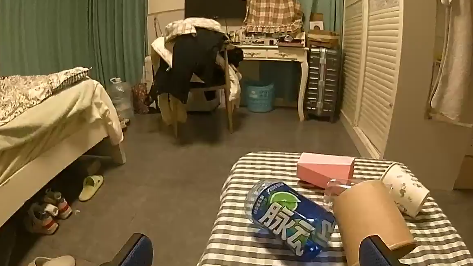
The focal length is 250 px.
estimated width of the pink box at (x=326, y=166) (cm):
6
distance from the brown paper cup at (x=373, y=222) to the blue drink bottle at (x=291, y=218) (cm):
9
camera depth of the white patterned paper cup at (x=406, y=190) (cm):
35
